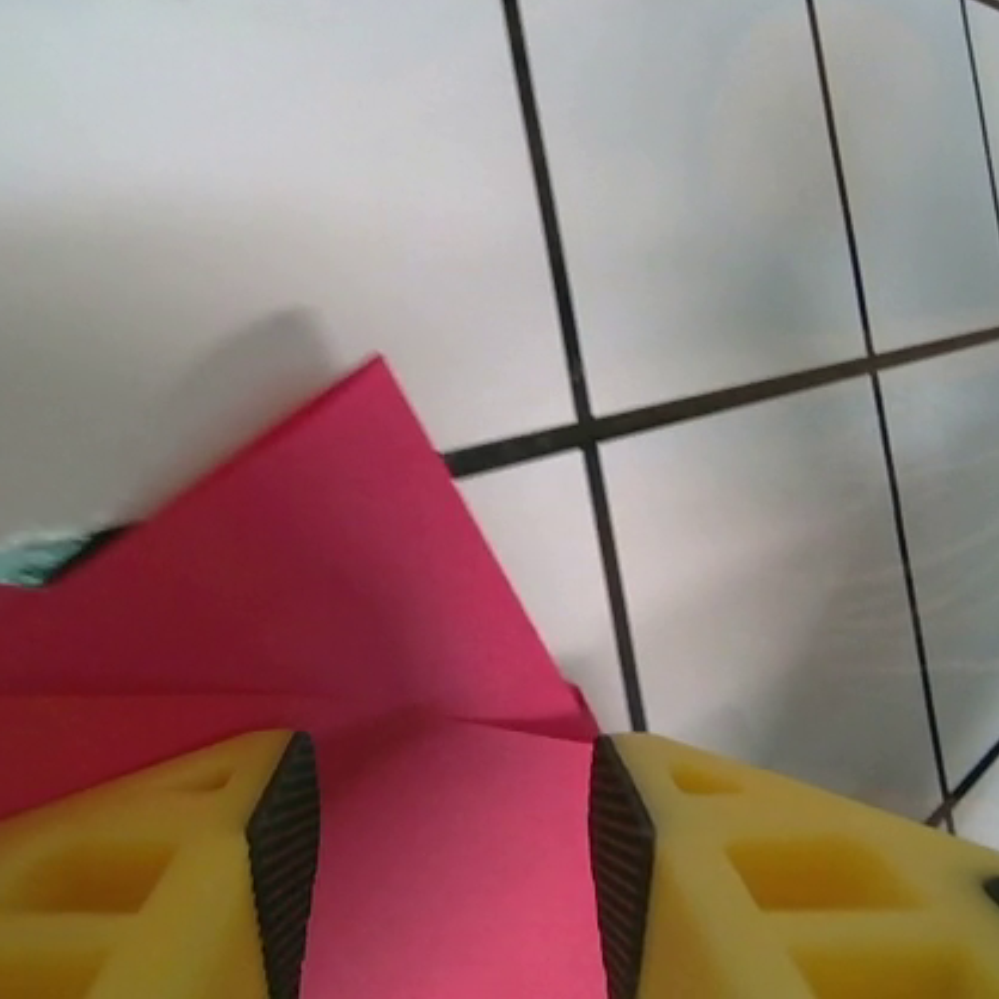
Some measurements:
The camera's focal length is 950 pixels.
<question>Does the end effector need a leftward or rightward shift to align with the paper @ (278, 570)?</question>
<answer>Left, that's it.</answer>
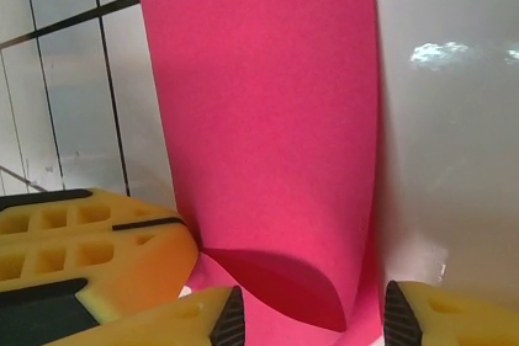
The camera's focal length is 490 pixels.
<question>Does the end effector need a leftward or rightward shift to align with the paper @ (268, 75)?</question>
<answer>Left, that's it.</answer>
